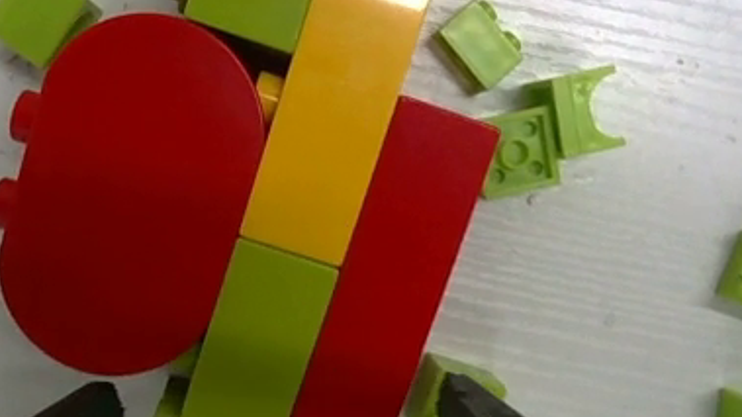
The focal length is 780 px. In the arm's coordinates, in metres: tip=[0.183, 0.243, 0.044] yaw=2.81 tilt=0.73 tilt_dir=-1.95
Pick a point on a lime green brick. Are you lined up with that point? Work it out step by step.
Lime green brick: pixel (42, 10)
Where the gripper would land if lowered vertically: (277, 395)
Offset right in the picture ~ -0.041 m
Offset up in the picture ~ 0.071 m
Picture right, in the arm's axes = (cos(yaw), sin(yaw)) = (cos(2.81), sin(2.81)) = (-0.946, 0.326)
Picture up, in the arm's axes = (-sin(yaw), cos(yaw)) = (-0.326, -0.946)
Move = offset right * picture right + offset up * picture up = -0.041 * (-0.946, 0.326) + 0.071 * (-0.326, -0.946) = (0.016, -0.081) m
Goal = tip + move = (0.183, 0.243) + (0.016, -0.081) = (0.199, 0.162) m
Length of the move = sqrt(0.016**2 + (-0.081)**2) = 0.083 m
Lined up (within 0.02 m)? 0.083 >= 0.02, so no
